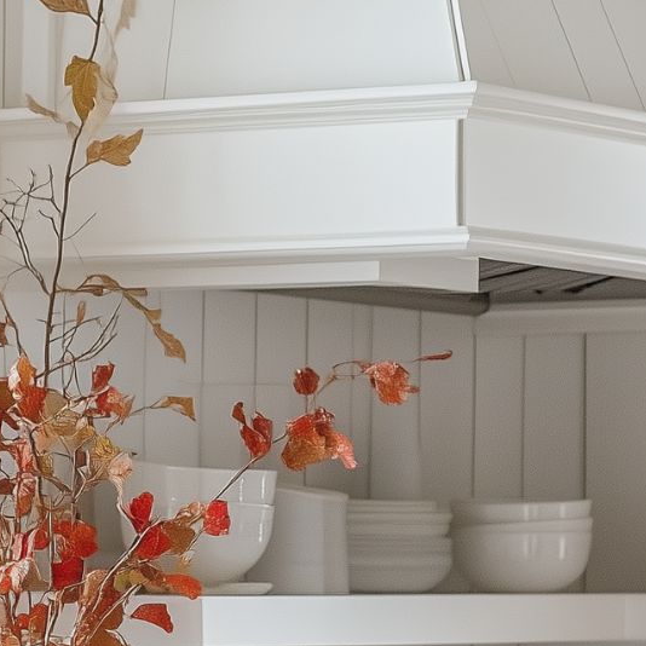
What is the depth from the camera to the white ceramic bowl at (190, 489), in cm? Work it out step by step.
Edges: (124, 494), (275, 494)
Actual span parallel to the image plane ~ 17.9 cm
Span in pixels = 275 - 124 = 151 px
Focal length ~ 2950 px
Distance = focal length * actual span / span in pixels = 2950 * 17.9 / 151 = 349.7 cm
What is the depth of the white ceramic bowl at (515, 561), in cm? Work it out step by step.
Edges: (454, 558), (590, 552)
Actual span parallel to the image plane ~ 18.4 cm
Span in pixels = sqrt((590 - 454)**2 + (558 - 552)**2) = 136 px
Distance = focal length * actual span / span in pixels = 2950 * 18.4 / 136 = 399.1 cm
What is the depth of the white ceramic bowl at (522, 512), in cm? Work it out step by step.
Edges: (453, 514), (591, 510)
Actual span parallel to the image plane ~ 18.7 cm
Span in pixels = sqrt((591 - 453)**2 + (514 - 510)**2) = 138 px
Distance = focal length * actual span / span in pixels = 2950 * 18.7 / 138 = 399.7 cm
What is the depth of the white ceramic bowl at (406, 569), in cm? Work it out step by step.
Edges: (348, 568), (452, 565)
Actual span parallel to the image plane ~ 13.8 cm
Span in pixels = sqrt((452 - 348)**2 + (568 - 565)**2) = 104 px
Distance = focal length * actual span / span in pixels = 2950 * 13.8 / 104 = 391.4 cm
